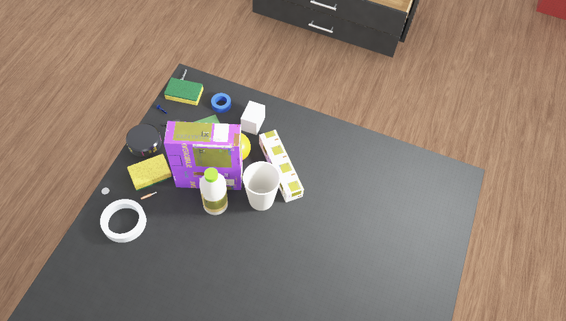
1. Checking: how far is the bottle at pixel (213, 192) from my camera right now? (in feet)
3.7 feet
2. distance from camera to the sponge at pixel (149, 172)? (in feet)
4.1 feet
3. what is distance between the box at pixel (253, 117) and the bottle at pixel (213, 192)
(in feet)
0.9 feet
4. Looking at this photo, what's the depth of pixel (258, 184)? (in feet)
4.1 feet
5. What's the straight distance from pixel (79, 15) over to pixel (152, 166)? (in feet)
5.7 feet
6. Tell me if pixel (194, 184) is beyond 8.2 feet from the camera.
no
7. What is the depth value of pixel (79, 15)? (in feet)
8.6 feet
